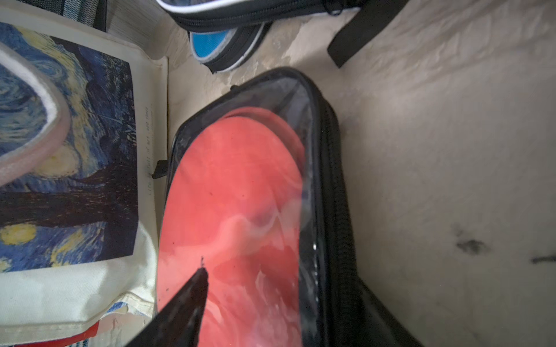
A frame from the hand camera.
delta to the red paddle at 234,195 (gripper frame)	2.5 cm to the left, 2.5 cm up, 3.5 cm forward
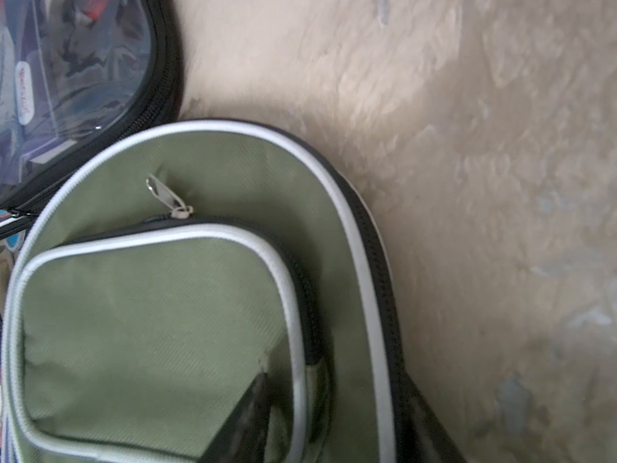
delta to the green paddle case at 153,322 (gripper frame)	6.4 cm to the left, 1.3 cm up, 1.7 cm forward
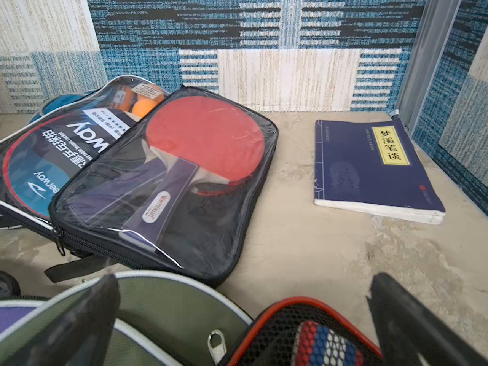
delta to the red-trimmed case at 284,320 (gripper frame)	2.0 cm to the right, 5.1 cm down, 2.2 cm forward
